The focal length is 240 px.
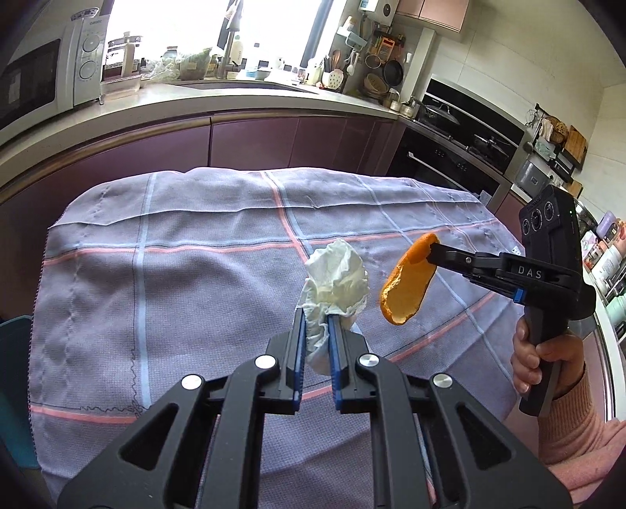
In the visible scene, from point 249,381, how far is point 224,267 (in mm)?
151

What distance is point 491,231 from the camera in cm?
47.8

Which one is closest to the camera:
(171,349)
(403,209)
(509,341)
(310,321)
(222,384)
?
(222,384)

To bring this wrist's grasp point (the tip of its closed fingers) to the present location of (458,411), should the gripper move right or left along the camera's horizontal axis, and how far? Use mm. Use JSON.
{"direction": "right", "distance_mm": 44}

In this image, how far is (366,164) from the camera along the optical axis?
4.879 ft

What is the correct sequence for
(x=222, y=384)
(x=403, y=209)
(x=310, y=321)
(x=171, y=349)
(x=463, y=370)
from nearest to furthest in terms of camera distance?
(x=222, y=384) → (x=310, y=321) → (x=171, y=349) → (x=463, y=370) → (x=403, y=209)

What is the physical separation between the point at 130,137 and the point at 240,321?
17.68 inches

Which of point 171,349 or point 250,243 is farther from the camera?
point 250,243

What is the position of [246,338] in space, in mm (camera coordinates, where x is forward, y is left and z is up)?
(166, 51, -64)

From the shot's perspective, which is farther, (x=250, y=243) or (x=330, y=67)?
(x=330, y=67)

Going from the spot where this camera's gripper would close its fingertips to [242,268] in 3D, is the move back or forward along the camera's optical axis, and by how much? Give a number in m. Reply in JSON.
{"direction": "forward", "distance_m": 0.082}

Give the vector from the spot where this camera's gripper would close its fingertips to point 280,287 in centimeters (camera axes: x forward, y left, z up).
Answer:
(8.2, 3.0, 0.4)

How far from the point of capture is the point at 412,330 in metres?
0.214

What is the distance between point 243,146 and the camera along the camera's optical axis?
0.614 m

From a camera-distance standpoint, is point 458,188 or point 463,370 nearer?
point 463,370

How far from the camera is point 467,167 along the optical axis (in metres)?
1.318

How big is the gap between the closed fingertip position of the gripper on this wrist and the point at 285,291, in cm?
8.5

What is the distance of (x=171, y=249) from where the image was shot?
195mm

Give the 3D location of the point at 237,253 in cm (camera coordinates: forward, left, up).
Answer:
(22.6, 7.5, 0.0)

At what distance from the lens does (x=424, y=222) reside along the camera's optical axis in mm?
389

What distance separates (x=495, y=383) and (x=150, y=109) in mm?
700

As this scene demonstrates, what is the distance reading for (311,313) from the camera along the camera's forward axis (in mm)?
116

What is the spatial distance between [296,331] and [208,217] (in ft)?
0.635

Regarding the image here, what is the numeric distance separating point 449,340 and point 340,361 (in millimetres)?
198

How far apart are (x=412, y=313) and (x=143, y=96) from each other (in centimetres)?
68.7

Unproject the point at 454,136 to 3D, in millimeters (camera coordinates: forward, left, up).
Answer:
(1379, -1006, 845)

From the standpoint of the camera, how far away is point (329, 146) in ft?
3.254
